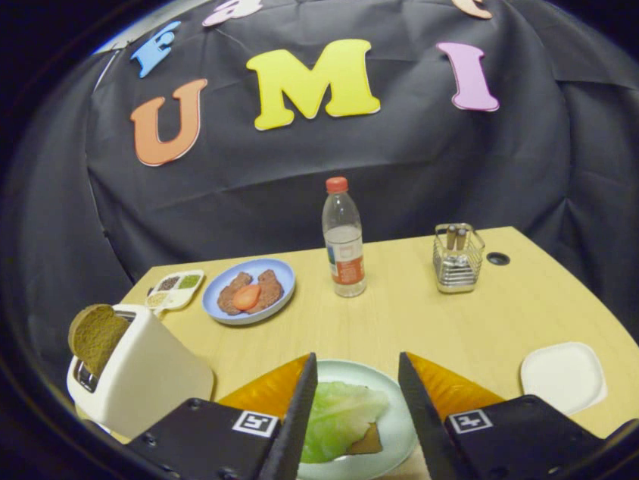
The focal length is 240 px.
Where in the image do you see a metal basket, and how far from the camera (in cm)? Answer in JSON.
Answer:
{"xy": [457, 259], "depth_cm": 35.6}

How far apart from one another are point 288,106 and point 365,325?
2.147 ft

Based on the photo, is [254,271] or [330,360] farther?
[254,271]

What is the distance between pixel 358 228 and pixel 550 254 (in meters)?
0.886

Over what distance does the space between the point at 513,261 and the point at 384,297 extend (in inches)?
11.79

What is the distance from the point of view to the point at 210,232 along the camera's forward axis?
74.8 cm

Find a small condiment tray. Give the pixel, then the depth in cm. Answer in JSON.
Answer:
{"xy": [174, 290], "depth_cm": 52.9}

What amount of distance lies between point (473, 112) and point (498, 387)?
0.773 meters

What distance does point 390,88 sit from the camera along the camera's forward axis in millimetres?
535

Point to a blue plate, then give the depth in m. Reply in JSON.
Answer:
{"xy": [250, 292], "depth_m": 0.465}

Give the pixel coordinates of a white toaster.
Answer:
(140, 375)

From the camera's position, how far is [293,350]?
1.129 feet

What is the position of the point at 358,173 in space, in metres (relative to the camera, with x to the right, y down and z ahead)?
(0.104, -0.215, 0.655)

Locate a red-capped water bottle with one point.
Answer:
(342, 243)

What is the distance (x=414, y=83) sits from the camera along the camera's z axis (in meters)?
0.512

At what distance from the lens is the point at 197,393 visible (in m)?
0.225

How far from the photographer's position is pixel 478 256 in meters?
0.325

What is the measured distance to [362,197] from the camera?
68.5 cm

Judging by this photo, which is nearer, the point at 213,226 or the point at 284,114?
the point at 284,114

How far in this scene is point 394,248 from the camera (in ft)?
1.825

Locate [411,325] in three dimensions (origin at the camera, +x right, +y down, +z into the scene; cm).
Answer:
(13.8, 15.2, 33.6)

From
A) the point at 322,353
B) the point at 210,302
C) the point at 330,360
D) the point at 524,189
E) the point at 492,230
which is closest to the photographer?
the point at 330,360

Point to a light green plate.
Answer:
[352,470]
